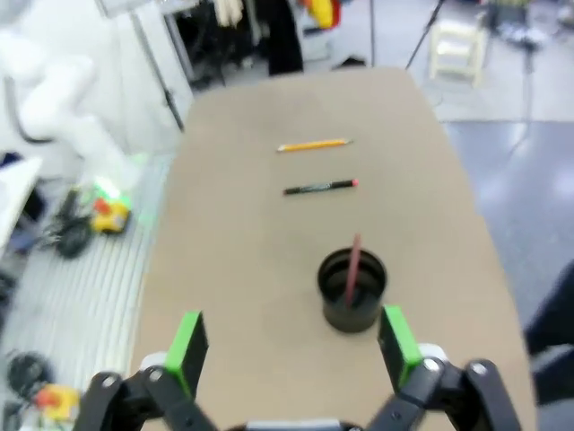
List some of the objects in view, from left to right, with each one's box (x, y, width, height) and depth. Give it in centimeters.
- yellow pencil: [277, 139, 75, 13]; 64.7 cm
- black marker: [283, 179, 75, 16]; 57.5 cm
- black cup: [317, 248, 70, 85]; 35.2 cm
- red pencil: [345, 233, 16, 75]; 37.1 cm
- white step stool: [430, 21, 56, 65]; 240.4 cm

